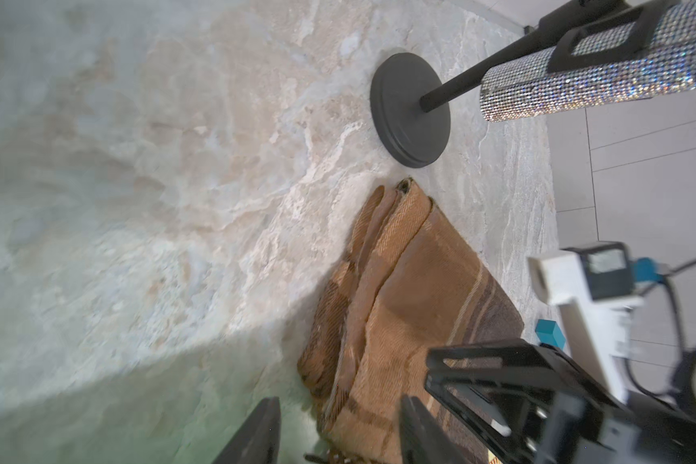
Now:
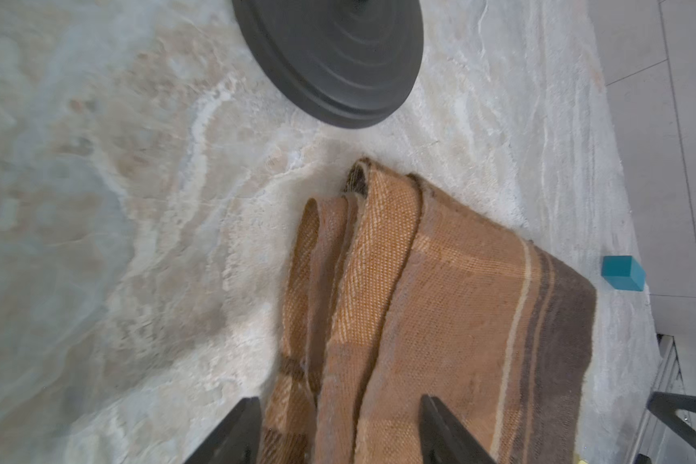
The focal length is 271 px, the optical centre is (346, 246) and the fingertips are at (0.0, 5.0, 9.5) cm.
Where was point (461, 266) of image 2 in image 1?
[444, 249]
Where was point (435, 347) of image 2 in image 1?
[421, 283]
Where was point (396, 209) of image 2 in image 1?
[419, 203]
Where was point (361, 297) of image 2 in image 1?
[393, 238]
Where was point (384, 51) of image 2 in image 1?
[429, 135]
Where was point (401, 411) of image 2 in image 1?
[395, 310]
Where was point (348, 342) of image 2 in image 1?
[381, 256]
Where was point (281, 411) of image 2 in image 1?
[341, 276]
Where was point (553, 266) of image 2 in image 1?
[495, 284]
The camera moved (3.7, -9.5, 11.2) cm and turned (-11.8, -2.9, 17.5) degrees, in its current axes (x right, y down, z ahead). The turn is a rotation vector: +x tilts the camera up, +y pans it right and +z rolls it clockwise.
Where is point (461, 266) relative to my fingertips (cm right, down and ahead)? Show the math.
Match in image 1: (444, 249)
Lens distortion: small
Without the rotation = (444, 249) rotated by (11.8, 2.9, -17.5) degrees = (450, 159)
Shift in y = 159 - 266 = -107 px
Pixels from centre = 159 - 246 = -87 px
Depth = (focal length * move down - pixels from centre * move ahead) / shift = (271 * (-9.5) - (-87) * 11.2) / (-107) = (-2574.5 - (-974.4)) / (-107) = -1600.1 / (-107) = 15.0 cm
Right of the camera = (x - centre x) * depth / focal length = (461 - 346) * 15.0 / 271 = 6.4 cm
Down from the camera = (y - centre y) * depth / focal length = (266 - 246) * 15.0 / 271 = 1.1 cm
From the fingertips = (right, down, depth) - fingertips = (6.4, 1.1, 15.0) - (0.0, 5.0, 9.5) = (6.4, -3.9, 5.5) cm
If I closed now, would that point be between the fingertips? no
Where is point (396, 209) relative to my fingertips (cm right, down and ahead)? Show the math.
Match in image 1: (419, 203)
Lens distortion: small
Without the rotation = (419, 203) rotated by (11.8, 2.9, -17.5) degrees = (412, 118)
Shift in y = 118 - 209 = -91 px
Pixels from centre = 118 - 246 = -128 px
Depth = (focal length * move down - pixels from centre * move ahead) / shift = (271 * (-9.5) - (-128) * 11.2) / (-91) = (-2574.5 - (-1433.6)) / (-91) = -1140.9 / (-91) = 12.5 cm
Right of the camera = (x - centre x) * depth / focal length = (396 - 346) * 12.5 / 271 = 2.3 cm
Down from the camera = (y - centre y) * depth / focal length = (209 - 246) * 12.5 / 271 = -1.7 cm
From the fingertips = (right, down, depth) - fingertips = (2.3, -1.7, 12.5) - (0.0, 5.0, 9.5) = (2.3, -6.7, 3.0) cm
If I closed now, would that point be between the fingertips? no
